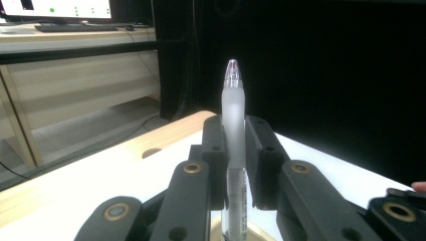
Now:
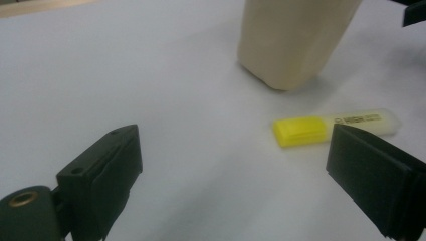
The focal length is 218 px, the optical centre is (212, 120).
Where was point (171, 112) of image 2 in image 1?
out of view
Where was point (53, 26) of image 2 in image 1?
out of view
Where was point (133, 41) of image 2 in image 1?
out of view
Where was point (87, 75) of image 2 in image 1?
out of view
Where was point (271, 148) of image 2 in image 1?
out of view
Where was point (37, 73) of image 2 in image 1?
out of view
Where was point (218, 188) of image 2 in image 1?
out of view
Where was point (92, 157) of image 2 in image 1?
on the gripper
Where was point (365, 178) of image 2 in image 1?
on the gripper
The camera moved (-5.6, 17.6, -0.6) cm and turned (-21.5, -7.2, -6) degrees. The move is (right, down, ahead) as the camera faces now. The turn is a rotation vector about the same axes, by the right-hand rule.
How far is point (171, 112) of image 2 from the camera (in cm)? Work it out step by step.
Match in image 1: out of view, so can't triangulate
Estimated depth ≈ 19.8 cm
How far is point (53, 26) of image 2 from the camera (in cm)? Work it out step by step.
Match in image 1: out of view, so can't triangulate
Estimated depth ≈ 27.4 cm
